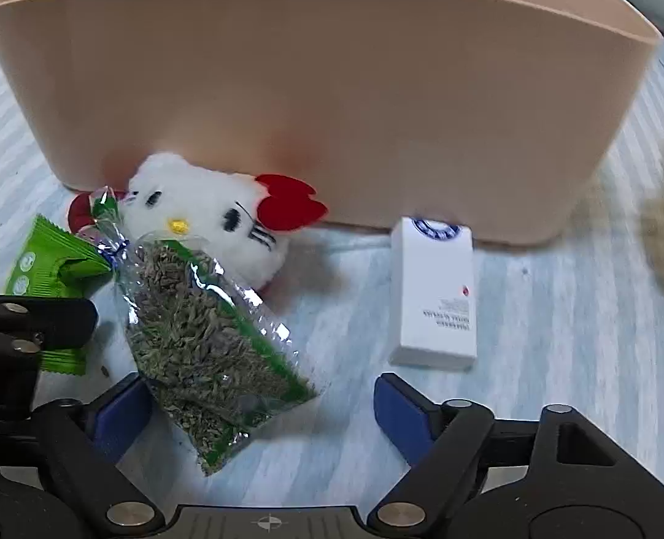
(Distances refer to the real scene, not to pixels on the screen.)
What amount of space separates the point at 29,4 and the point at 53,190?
11.7 cm

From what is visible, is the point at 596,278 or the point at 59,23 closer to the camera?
the point at 59,23

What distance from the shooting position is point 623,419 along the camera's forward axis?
158mm

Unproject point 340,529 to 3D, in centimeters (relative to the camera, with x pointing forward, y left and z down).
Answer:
(5.7, -0.2, 3.6)

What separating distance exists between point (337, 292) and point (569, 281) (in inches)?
4.44

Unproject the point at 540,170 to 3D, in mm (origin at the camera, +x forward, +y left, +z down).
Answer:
(165, -83, -39)

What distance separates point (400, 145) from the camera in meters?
0.16

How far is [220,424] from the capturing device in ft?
0.38

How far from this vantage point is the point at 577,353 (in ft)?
0.58

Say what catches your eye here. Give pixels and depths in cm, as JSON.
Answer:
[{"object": "white box", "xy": [434, 302], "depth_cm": 17.1}, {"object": "tan bin", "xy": [321, 103], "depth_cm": 15.0}, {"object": "white cat plush", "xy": [204, 219], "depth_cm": 14.7}]

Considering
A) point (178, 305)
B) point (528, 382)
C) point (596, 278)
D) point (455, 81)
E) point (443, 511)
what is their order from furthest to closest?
point (596, 278)
point (528, 382)
point (455, 81)
point (178, 305)
point (443, 511)

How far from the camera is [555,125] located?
0.15 metres

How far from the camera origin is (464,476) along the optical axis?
0.07m

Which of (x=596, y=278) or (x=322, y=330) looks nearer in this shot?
(x=322, y=330)

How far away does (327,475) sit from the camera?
0.14 metres

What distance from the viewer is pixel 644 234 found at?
220mm

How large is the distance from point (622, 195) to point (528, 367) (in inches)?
5.72

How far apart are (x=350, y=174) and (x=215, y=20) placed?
7.8cm
